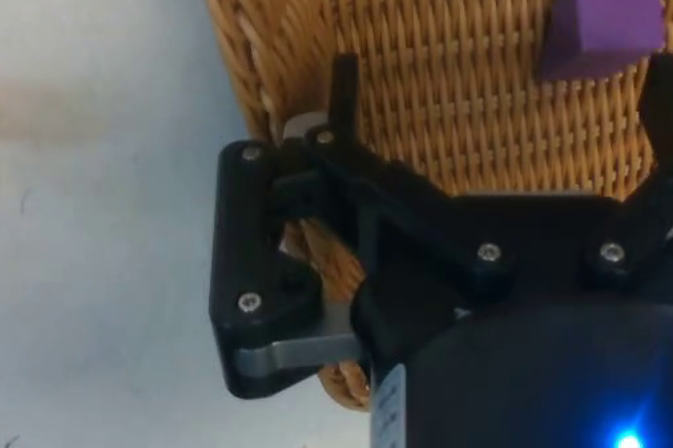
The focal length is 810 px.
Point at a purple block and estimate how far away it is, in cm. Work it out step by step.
Location: (608, 23)
Edge pixels: (553, 0), (660, 0)
Apparent size = 660 - 553 = 107 px
Physical size ≈ 3.5 cm
Depth = focal length × physical size / apparent size = 810 × 3.5 / 107 = 26.5 cm
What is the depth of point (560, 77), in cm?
30.1
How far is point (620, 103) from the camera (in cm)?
31.8
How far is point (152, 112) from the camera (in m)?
0.31
